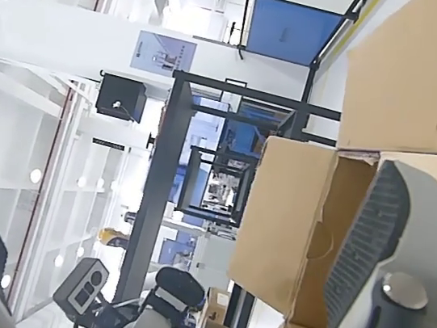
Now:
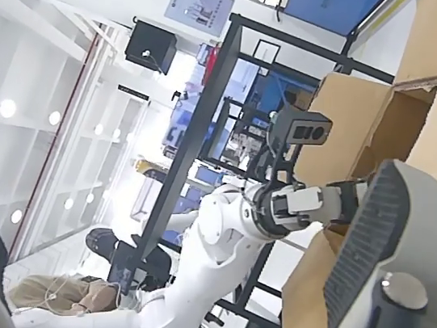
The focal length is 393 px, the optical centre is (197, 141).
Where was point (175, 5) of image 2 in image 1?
[140, 55]
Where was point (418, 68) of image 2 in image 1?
[358, 136]
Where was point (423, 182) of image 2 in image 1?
on the gripper
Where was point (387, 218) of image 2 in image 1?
on the gripper
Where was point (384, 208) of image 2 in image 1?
on the gripper
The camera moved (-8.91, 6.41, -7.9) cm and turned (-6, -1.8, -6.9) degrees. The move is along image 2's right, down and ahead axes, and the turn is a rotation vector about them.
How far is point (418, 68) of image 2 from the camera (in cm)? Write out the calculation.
In image 1: (358, 136)
Lens distortion: too large to triangulate
Estimated depth ~ 45.7 cm
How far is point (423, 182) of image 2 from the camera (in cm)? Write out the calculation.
In image 1: it moves with the camera, so can't triangulate
Estimated depth ~ 8.6 cm
